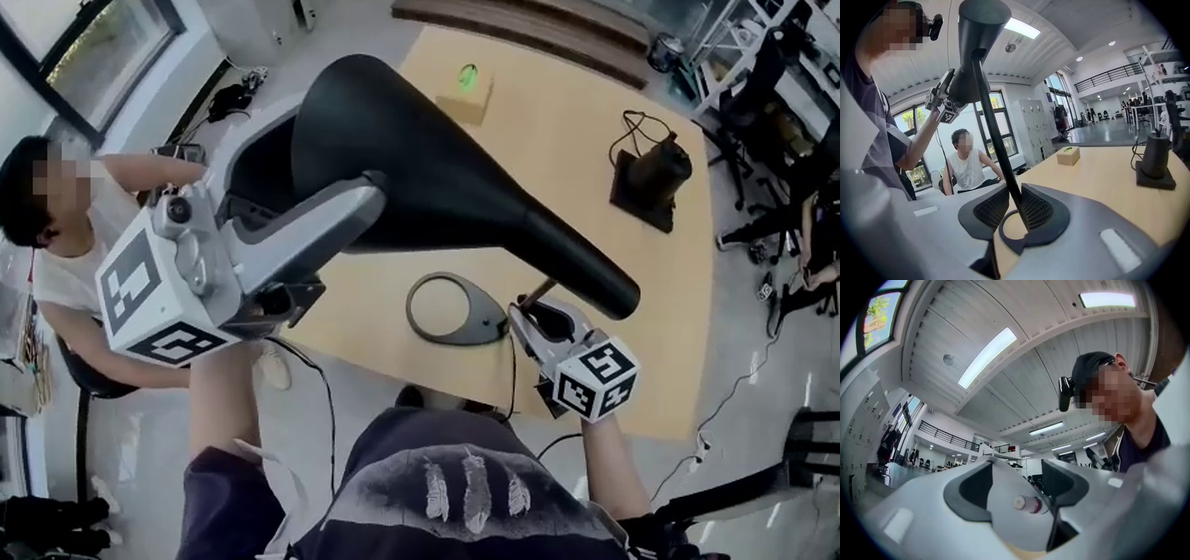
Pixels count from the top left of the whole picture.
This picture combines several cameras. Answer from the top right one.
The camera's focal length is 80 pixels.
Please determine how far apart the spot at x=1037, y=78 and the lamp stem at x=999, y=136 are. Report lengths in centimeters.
334.1cm
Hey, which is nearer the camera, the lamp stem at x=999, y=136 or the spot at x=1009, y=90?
the lamp stem at x=999, y=136
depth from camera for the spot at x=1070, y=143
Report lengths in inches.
93.3in
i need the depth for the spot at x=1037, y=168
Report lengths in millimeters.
602mm
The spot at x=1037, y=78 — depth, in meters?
2.441m
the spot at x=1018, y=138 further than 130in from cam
no
